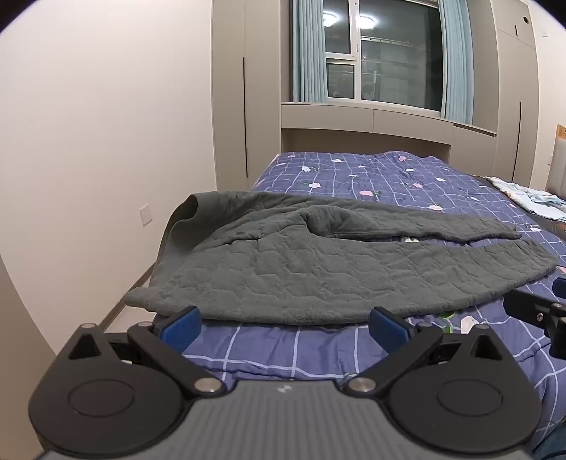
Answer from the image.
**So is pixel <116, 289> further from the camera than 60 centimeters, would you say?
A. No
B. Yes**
B.

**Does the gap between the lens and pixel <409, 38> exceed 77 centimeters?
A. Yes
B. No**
A.

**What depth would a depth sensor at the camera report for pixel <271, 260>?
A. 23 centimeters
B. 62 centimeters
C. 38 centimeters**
C.

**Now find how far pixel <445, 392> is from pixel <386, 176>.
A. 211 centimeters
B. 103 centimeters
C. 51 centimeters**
B.

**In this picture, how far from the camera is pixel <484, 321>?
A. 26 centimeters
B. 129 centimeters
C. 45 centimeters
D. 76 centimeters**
A.

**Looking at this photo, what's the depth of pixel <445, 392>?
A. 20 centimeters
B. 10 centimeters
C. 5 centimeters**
C.

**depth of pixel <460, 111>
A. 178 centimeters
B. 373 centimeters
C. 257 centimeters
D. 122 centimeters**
A.

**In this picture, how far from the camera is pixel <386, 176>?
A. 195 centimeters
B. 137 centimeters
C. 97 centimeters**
C.

